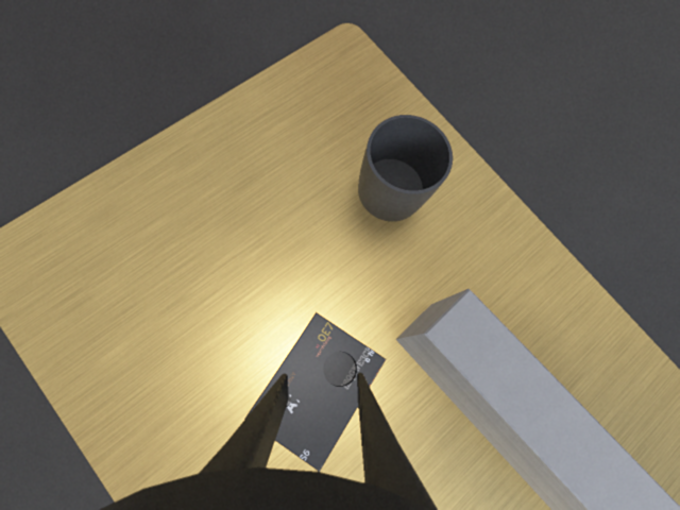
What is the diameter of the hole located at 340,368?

1.8 centimetres

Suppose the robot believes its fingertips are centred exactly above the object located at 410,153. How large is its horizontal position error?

12.2 centimetres

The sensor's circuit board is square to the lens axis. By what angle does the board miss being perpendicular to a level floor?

74°

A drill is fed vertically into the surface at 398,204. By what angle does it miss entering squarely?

89°

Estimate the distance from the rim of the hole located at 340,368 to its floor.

0.8 centimetres

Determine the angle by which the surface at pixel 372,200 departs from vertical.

3°

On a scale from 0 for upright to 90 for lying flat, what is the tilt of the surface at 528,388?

90°

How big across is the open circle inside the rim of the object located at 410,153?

4.2 centimetres

